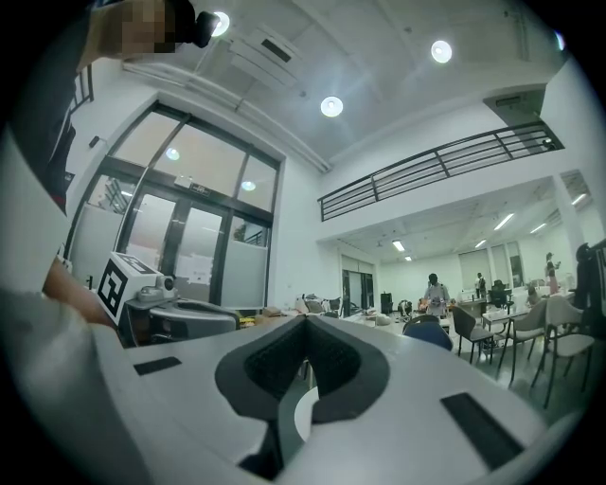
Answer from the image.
Depth to the surface at <174, 217>, please.
[1] 1.14 m
[2] 2.11 m
[3] 0.61 m
[4] 3.91 m
2
quick check: the surface at <258, 272> or the surface at <303, 262> closer to cam?
[1] the surface at <258, 272>
[2] the surface at <303, 262>
1
Could you estimate how far the surface at <255, 204> is from the camera?
[1] 26.40 m
[2] 3.45 m
[3] 6.80 m
[4] 13.40 m
2
Length of the straight line joining the surface at <338, 211> and the surface at <177, 269>?
[1] 2.09 m
[2] 4.04 m
[3] 7.81 m
[4] 15.08 m
2
Please report the distance between the lens and the surface at <314, 287>.
[1] 1.10 m
[2] 2.05 m
[3] 3.82 m
3
How far does the surface at <255, 204> sit from the surface at <258, 272>?
[1] 1.69 m
[2] 0.92 m
[3] 3.13 m
[4] 5.78 m
1
Guess how far the surface at <338, 211> is from the lens.
[1] 4.04 m
[2] 2.60 m
[3] 1.68 m
1
